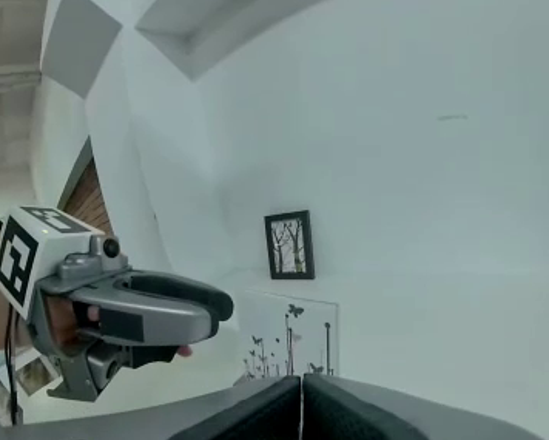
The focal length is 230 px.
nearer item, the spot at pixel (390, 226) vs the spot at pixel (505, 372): the spot at pixel (505, 372)
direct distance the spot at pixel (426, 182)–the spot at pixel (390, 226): 4 in
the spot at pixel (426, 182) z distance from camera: 14 in
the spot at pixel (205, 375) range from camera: 10 in
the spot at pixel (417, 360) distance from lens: 8 in
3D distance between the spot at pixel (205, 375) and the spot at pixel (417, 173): 18 in
